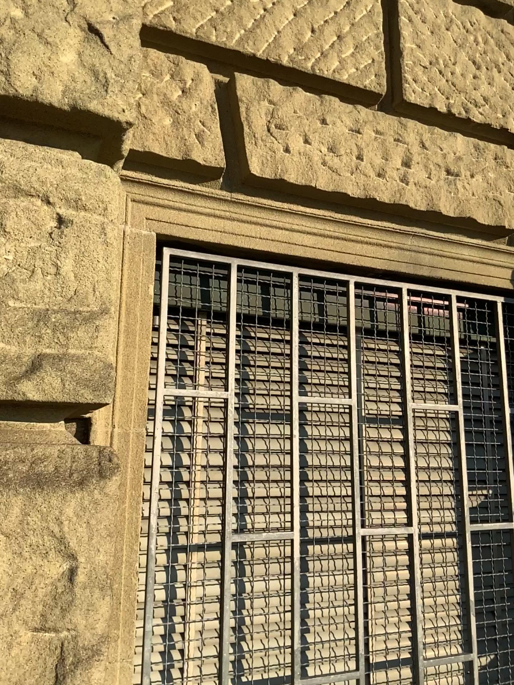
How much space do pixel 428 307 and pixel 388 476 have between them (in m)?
0.57

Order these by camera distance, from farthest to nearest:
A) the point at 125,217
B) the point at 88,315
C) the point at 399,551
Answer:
the point at 399,551, the point at 125,217, the point at 88,315

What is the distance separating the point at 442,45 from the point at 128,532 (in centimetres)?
180

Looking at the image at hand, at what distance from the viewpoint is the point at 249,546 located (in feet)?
5.18

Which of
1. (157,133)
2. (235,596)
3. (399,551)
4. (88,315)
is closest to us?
(88,315)

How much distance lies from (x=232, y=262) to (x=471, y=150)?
92 centimetres

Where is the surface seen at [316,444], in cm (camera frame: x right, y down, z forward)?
(18, 32, 167)

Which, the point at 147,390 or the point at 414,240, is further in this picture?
the point at 414,240

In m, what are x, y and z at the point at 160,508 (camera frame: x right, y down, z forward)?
(-0.25, 0.46, 1.50)

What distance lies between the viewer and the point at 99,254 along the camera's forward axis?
98 centimetres

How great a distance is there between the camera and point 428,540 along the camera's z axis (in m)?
1.81

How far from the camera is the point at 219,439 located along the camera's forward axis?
1.60 meters

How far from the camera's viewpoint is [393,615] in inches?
67.9

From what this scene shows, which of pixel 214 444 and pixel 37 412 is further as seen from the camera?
pixel 214 444

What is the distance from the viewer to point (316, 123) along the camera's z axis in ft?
5.37

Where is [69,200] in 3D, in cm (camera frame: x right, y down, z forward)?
(-32, -23, 98)

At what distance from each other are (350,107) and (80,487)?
1.36 metres

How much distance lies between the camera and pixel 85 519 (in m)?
0.84

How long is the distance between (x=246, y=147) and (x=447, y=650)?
164 centimetres

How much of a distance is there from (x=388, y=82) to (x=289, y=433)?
1.16 metres

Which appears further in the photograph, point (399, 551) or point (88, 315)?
point (399, 551)

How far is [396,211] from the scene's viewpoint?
175 cm

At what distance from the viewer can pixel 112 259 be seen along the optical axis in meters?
1.00
